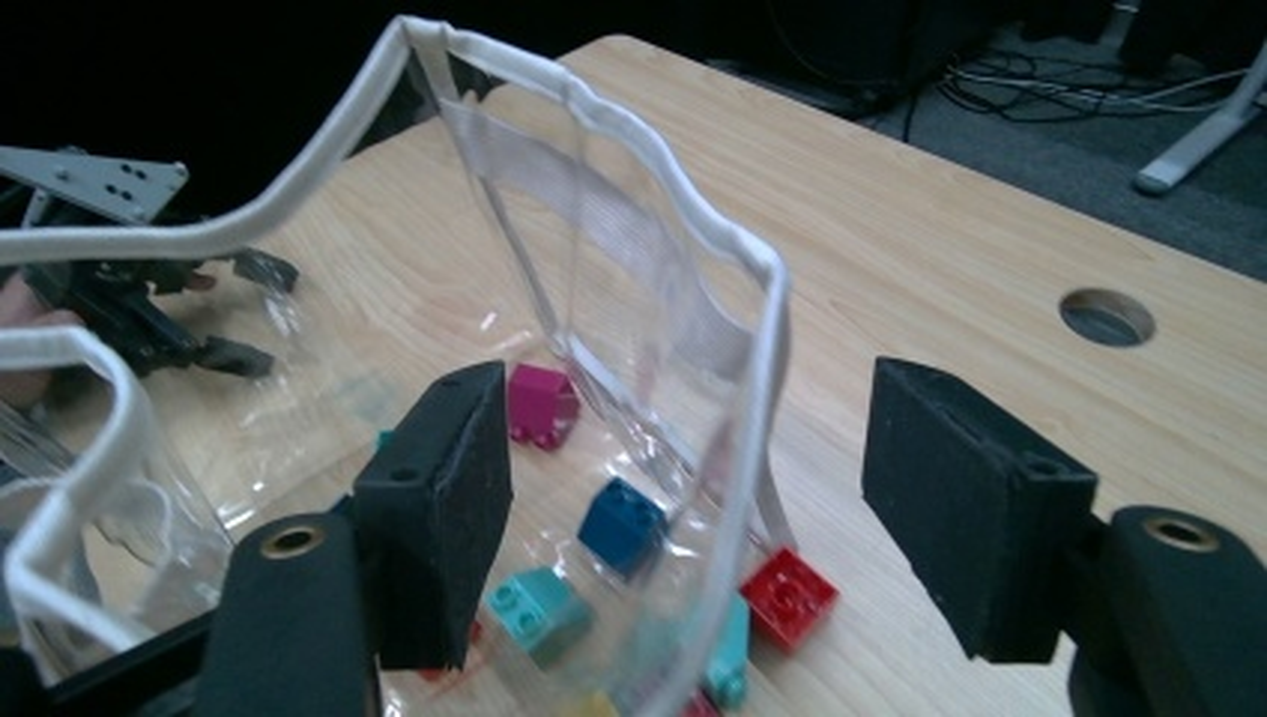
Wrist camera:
1. Would a ruler show the blue brick seen at (623, 530) as wider than 1.6 cm? Return a boolean.
true
2. How far is the blue brick seen at (623, 530) from where the picture was taken?
I'd say 29.4 cm.
